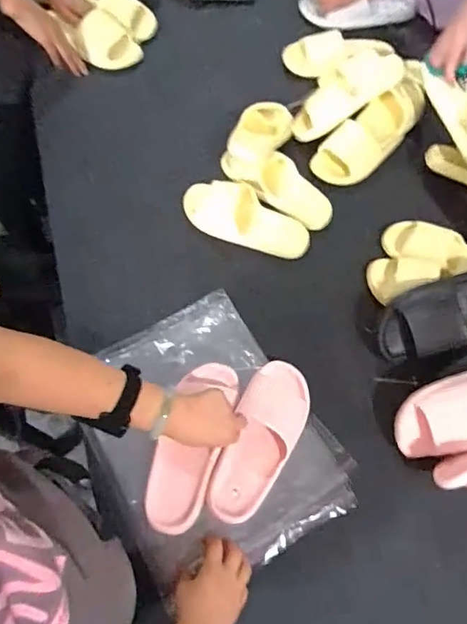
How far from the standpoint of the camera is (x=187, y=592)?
1.809ft

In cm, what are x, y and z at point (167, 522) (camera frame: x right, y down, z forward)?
(-9.3, 29.8, 63.0)

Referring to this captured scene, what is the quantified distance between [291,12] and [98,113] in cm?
54.4

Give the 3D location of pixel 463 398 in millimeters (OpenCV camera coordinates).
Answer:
(344, 130, 681)

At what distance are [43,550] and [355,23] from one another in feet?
4.499

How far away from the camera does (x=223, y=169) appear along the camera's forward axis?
0.996 m

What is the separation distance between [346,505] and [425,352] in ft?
0.972

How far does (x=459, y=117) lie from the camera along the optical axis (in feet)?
3.181

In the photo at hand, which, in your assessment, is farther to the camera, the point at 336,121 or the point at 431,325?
the point at 336,121

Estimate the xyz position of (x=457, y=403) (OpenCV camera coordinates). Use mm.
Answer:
(336, 138, 682)

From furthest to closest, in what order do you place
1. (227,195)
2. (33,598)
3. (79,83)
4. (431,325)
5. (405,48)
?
(405,48) > (79,83) > (227,195) > (431,325) > (33,598)

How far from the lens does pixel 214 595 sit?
54.4 centimetres

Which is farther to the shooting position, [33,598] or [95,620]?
[95,620]

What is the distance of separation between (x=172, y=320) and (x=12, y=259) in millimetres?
615

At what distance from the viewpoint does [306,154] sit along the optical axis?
3.388 feet

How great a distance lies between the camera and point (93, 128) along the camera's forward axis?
1242 millimetres

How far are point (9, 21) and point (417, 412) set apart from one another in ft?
3.613

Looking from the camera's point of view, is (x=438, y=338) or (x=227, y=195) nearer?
(x=438, y=338)

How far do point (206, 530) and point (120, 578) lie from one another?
0.586 ft

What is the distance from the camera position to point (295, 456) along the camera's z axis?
0.709 m

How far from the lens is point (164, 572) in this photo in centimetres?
62.8

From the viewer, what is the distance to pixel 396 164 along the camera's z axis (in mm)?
1056

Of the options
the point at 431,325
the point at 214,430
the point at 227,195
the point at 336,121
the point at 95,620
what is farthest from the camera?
the point at 336,121
